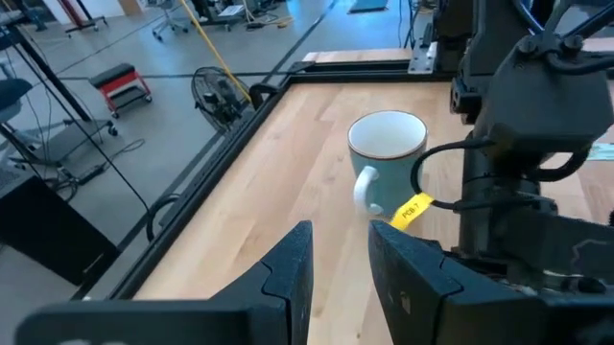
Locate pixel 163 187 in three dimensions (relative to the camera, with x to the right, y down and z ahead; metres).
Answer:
(-0.994, 0.079, 2.106)

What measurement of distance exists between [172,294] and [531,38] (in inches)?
18.03

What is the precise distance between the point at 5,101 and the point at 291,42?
264.5cm

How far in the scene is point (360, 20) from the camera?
3672 millimetres

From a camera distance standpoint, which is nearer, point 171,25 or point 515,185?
point 515,185

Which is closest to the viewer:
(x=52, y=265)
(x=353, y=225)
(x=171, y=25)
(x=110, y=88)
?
(x=353, y=225)

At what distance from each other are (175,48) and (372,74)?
15.024 feet

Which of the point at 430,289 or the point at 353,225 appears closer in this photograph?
the point at 430,289

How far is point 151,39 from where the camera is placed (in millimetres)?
5028

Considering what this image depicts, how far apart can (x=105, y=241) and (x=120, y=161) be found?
3.397 ft

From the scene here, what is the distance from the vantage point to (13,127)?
2.673 metres

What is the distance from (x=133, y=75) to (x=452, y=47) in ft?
10.870

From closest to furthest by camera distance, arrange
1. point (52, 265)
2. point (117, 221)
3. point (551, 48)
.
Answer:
point (551, 48)
point (52, 265)
point (117, 221)

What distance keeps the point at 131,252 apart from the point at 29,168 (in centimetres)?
157.4

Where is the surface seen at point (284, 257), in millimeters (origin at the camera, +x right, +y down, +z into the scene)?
(-6, 20, 76)

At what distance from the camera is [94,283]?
1.642 metres

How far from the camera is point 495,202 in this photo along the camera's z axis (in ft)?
0.740

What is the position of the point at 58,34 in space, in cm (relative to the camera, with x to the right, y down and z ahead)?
(-425.4, -239.9, 519.2)

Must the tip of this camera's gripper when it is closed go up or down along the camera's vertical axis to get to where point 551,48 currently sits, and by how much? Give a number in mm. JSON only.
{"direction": "up", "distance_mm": 97}

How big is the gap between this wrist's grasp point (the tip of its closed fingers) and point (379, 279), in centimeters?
2.3

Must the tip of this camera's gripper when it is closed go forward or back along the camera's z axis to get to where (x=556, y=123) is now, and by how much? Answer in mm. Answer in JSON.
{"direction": "forward", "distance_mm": 66}

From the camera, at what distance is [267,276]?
0.067m

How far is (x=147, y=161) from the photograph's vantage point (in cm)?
239.1

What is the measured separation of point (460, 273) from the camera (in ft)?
0.219

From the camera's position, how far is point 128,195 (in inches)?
83.63

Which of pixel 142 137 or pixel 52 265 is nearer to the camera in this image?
pixel 52 265

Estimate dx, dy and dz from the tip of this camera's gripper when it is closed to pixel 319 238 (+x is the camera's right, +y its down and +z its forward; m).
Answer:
(0.004, 0.067, 0.317)
